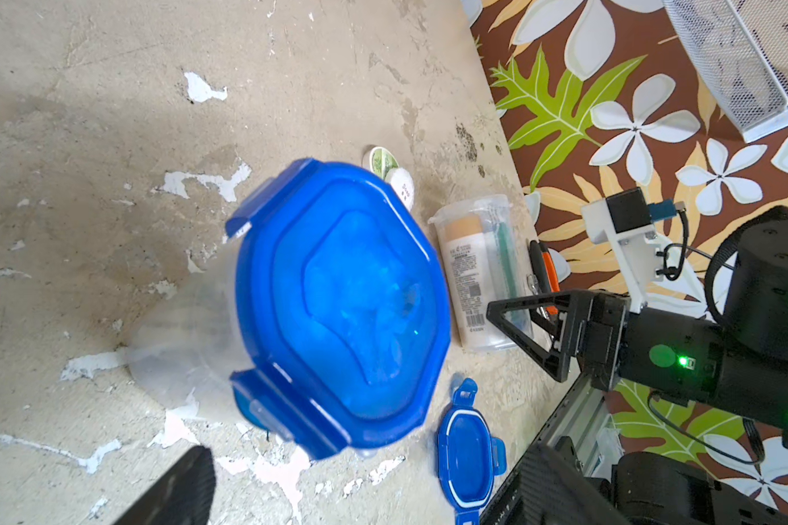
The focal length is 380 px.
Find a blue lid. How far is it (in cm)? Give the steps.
Pixel: (341, 284)
Edges: (334, 163), (344, 447)
Size in pixels = sqrt((344 - 334)**2 + (447 - 163)**2) = 284 px
Physical size ~ 7.8 cm
Depth = focal length * physical size / size in pixels = 380 * 7.8 / 284 = 10.4 cm
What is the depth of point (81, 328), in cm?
18.7
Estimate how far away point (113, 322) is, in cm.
19.7
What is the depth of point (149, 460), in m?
0.192
